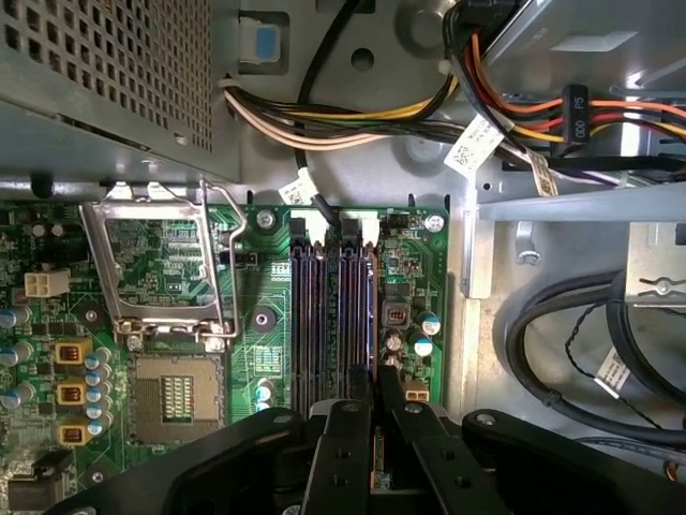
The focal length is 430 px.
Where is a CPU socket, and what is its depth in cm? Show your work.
Position in the image: (173, 398)
Edge pixels: (131, 400), (223, 400)
Size in the image = 223 - 131 = 92 px
Actual size ≈ 4.1 cm
Distance from the camera = focal length × actual size / size in the image = 430 × 4.1 / 92 = 19.2 cm
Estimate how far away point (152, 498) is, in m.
0.077
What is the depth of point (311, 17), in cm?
18.3
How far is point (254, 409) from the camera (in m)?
0.190
